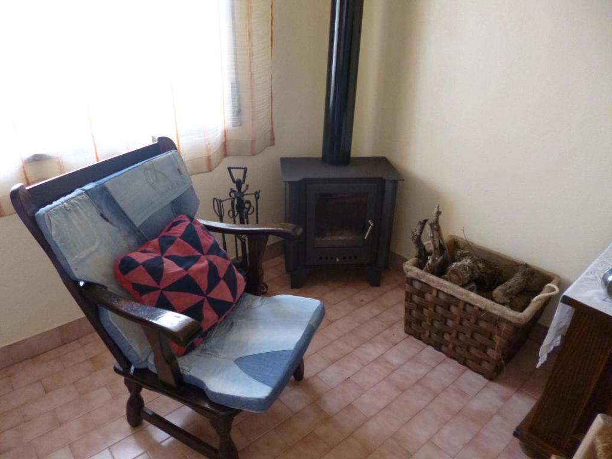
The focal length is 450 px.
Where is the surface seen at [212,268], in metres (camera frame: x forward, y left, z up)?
(1.50, 0.31, -0.13)

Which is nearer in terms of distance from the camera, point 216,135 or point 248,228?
point 248,228

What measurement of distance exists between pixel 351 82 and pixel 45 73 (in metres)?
1.27

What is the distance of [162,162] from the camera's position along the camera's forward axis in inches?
61.8

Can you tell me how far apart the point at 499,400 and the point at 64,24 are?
6.91ft

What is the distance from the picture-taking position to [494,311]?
1.71m

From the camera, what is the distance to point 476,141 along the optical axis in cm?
202

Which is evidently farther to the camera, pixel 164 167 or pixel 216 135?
pixel 216 135

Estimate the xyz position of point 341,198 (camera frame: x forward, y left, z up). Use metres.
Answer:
(2.24, -0.18, 0.16)

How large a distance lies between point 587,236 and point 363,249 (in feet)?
3.20

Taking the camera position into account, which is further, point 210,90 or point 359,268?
point 359,268

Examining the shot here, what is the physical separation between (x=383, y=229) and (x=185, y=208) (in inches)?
40.7

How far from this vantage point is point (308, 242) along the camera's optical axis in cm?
227

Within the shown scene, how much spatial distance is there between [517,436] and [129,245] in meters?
1.45

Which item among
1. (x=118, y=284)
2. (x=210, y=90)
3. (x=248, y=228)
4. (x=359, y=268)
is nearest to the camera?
(x=118, y=284)

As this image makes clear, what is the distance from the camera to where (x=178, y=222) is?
156 cm

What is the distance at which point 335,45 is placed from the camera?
82.0 inches

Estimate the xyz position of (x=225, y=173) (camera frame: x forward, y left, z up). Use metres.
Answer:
(2.27, 0.40, 0.28)

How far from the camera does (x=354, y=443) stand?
1.58 meters

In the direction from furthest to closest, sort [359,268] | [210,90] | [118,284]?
[359,268] → [210,90] → [118,284]

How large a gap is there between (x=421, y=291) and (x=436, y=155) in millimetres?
687

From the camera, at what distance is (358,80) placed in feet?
7.99

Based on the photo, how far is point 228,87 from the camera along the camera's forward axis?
2072mm
